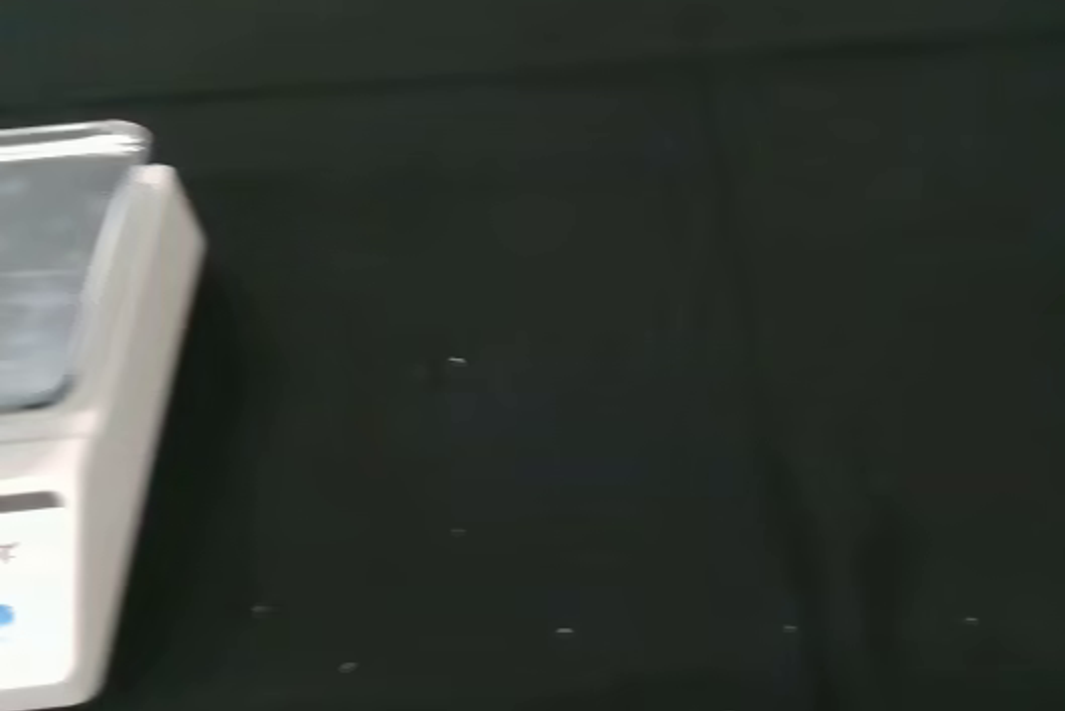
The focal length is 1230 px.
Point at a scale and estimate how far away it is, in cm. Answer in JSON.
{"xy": [81, 417], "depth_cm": 45.7}
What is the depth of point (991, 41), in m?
0.69
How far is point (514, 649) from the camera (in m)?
0.46
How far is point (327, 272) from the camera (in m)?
0.59
